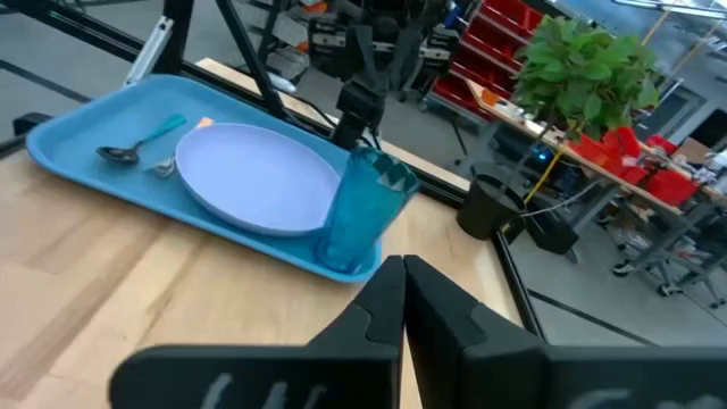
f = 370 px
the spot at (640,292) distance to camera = 287.1 cm.
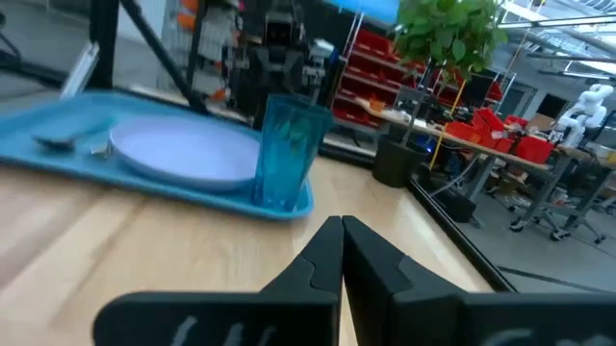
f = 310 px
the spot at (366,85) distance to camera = 429.5 cm.
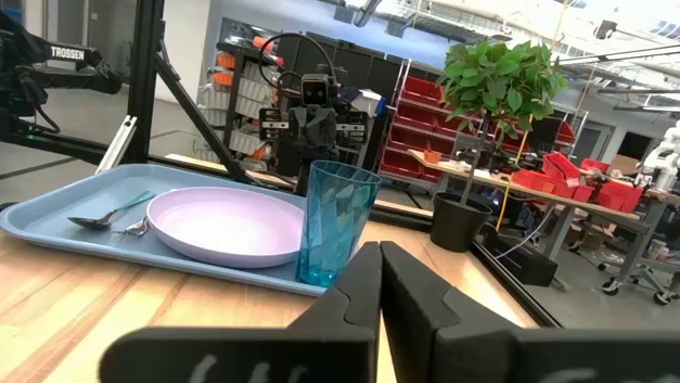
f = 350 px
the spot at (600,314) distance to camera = 238.7 cm.
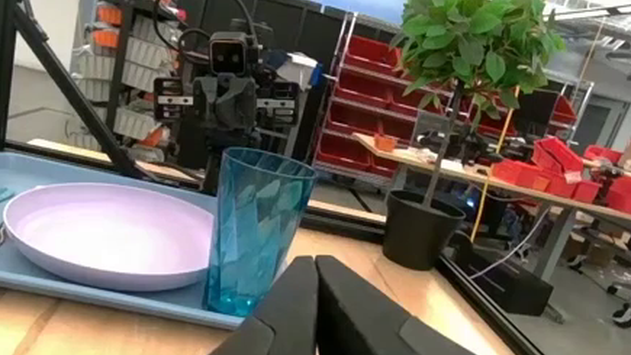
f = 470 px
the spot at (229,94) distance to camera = 52.1 cm.
